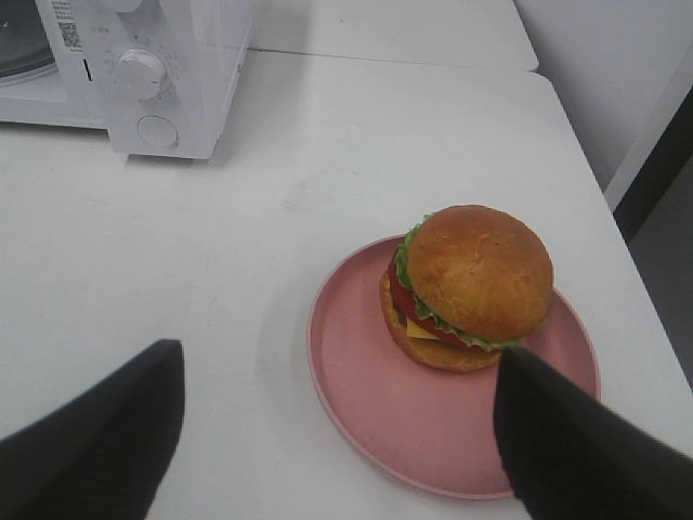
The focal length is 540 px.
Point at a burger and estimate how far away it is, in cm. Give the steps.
Location: (476, 284)
Edge pixels: (396, 343), (532, 231)
Apparent span = sqrt((532 - 396)^2 + (343 - 231)^2) = 176 px
Physical span: about 11.6 cm
Distance = focal length * physical span / apparent span = 540 * 11.6 / 176 = 35.6 cm
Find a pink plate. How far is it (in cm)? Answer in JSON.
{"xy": [368, 379], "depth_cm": 36.6}
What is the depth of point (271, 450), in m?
0.340
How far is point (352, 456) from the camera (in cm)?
33.8
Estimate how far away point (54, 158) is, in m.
0.518
